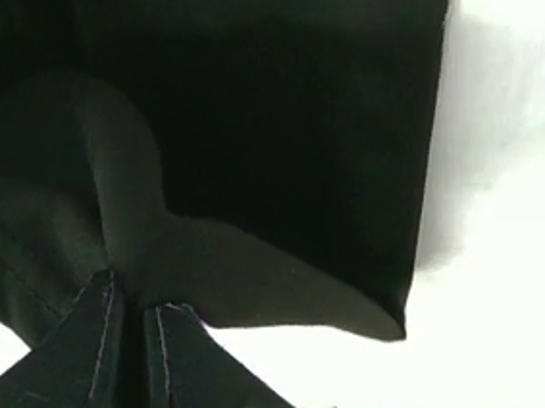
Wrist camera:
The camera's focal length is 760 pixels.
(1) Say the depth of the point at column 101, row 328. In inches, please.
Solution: 4.3
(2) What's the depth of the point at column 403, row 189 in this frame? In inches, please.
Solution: 9.4
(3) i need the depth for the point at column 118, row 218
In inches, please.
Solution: 6.0
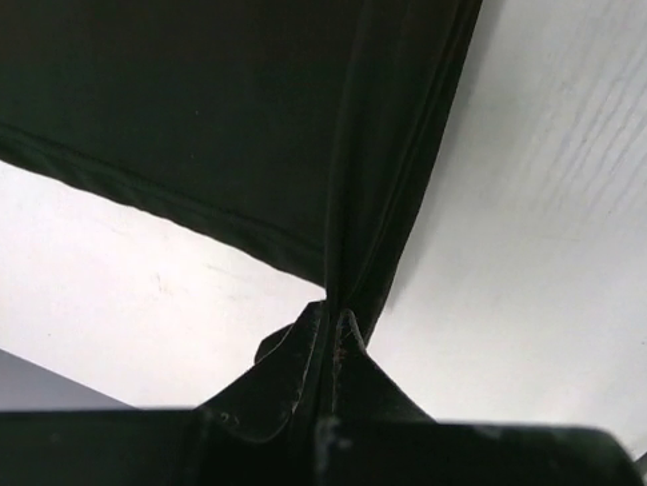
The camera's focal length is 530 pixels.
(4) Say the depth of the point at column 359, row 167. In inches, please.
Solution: 6.9
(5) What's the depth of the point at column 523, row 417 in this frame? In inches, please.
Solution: 9.0
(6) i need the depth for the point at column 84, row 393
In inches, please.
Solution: 16.0
